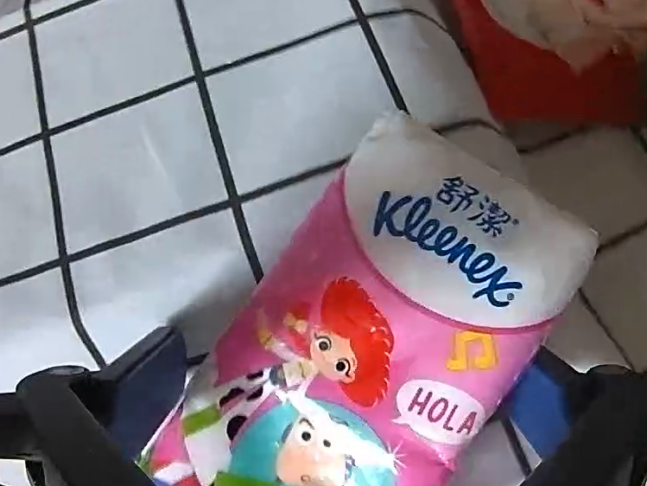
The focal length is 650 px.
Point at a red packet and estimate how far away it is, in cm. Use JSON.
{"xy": [529, 84], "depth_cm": 19.7}
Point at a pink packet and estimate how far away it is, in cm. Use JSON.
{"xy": [428, 275], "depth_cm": 11.4}
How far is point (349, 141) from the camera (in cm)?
15.2
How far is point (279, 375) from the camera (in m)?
0.119
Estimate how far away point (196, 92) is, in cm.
16.1
